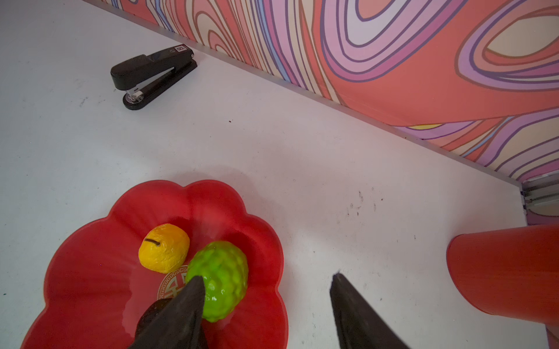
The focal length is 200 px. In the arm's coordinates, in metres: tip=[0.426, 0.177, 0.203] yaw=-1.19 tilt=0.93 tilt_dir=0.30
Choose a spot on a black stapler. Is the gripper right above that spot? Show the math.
Black stapler: at (153, 76)
Spot straight below the gripper: (251, 280)
Error right in the picture ~ -0.178 m
Error up in the picture ~ 0.294 m
Picture right, in the arm's axes = (cos(yaw), sin(yaw)) = (cos(-1.19), sin(-1.19)) = (0.372, -0.928)
Picture up, in the arm's axes = (-sin(yaw), cos(yaw)) = (0.928, 0.372)
Move = error right * picture right + error up * picture up = -0.178 * (0.372, -0.928) + 0.294 * (0.928, 0.372) = (0.207, 0.275) m
New position = tip + move = (0.426, 0.177) + (0.207, 0.275) = (0.633, 0.452) m
Length of the move = sqrt(0.207**2 + 0.275**2) = 0.344 m
Lined up (within 0.02 m)? 0.344 >= 0.02, so no
